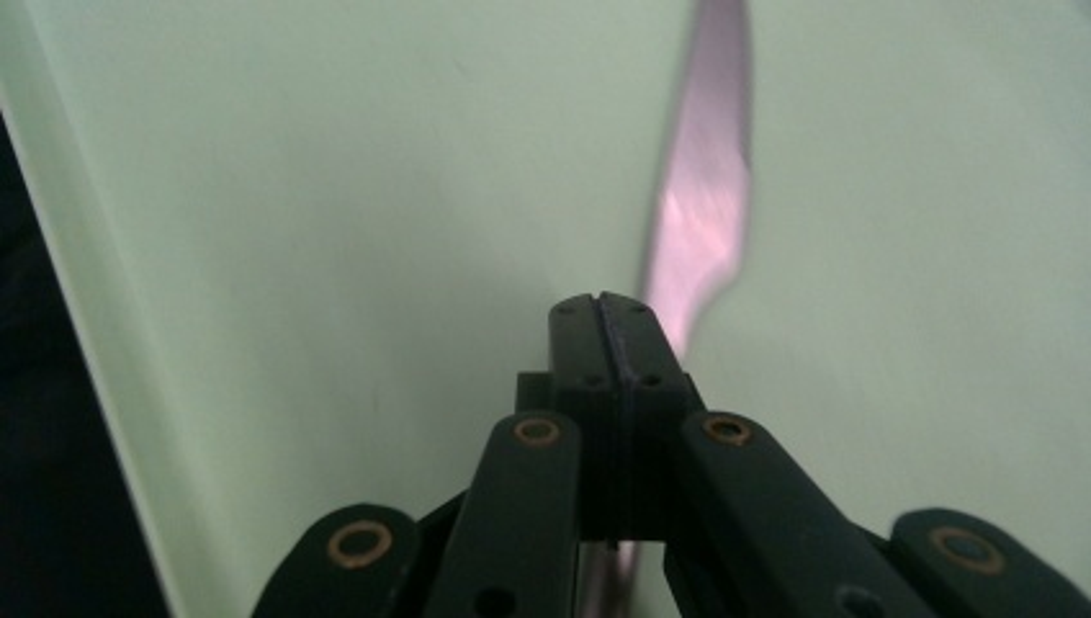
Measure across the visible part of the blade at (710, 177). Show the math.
Actual size ≈ 2.0 cm
Edges: (668, 170), (747, 184)
Apparent size = sqrt((747 - 668)^2 + (184 - 170)^2) = 80 px
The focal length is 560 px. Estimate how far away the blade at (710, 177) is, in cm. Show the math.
Depth = focal length * actual size / apparent size = 560 * 2.0 / 80 = 14.0 cm
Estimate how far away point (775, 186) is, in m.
0.137
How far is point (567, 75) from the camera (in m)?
0.151
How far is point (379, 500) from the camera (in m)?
0.140
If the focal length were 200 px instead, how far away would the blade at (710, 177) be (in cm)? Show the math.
Depth = focal length * actual size / apparent size = 200 * 2.0 / 80 = 5.0 cm
